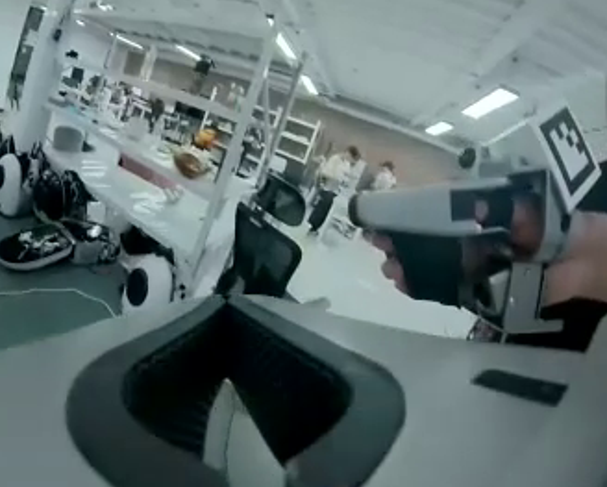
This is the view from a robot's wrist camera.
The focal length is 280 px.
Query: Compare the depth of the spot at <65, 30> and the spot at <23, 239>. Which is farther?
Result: the spot at <65, 30>
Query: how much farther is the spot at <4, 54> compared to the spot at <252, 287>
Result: around 0.70 metres
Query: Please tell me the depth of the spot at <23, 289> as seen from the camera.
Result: around 1.00 metres
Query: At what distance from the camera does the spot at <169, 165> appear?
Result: around 1.41 metres
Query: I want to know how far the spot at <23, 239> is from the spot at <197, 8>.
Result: around 4.00 metres
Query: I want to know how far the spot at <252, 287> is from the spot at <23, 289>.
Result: around 1.23 metres
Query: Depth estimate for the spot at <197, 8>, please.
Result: around 2.96 metres
